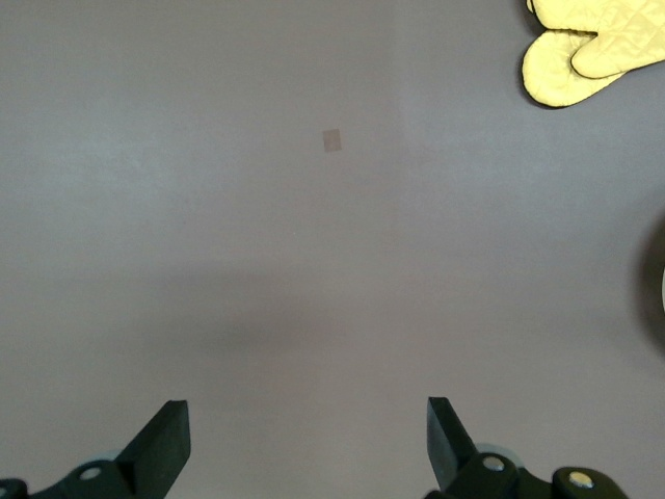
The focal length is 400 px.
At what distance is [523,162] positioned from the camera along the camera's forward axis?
55.3 cm

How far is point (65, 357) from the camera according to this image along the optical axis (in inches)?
25.62

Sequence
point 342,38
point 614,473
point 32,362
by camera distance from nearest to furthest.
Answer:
point 342,38 < point 614,473 < point 32,362

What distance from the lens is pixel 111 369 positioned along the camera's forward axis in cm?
64.7

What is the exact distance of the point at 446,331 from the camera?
1.942 feet

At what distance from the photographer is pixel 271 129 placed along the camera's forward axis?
0.577 metres

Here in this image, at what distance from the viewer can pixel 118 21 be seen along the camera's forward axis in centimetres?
57.6

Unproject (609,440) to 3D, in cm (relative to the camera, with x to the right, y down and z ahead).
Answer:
(40.6, 27.6, 59.3)

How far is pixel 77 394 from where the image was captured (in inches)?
25.90

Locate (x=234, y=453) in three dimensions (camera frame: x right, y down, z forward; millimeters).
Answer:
(-164, 323, 647)

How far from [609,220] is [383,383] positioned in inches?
15.53

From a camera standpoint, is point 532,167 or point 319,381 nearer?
point 532,167

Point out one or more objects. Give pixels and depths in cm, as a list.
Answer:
- mitt (592, 47): 50.6 cm

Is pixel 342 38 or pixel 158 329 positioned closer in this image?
pixel 342 38

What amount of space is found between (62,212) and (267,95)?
368 mm

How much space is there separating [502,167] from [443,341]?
26.2 centimetres

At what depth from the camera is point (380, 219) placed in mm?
579

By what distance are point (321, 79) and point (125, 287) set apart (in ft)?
1.423
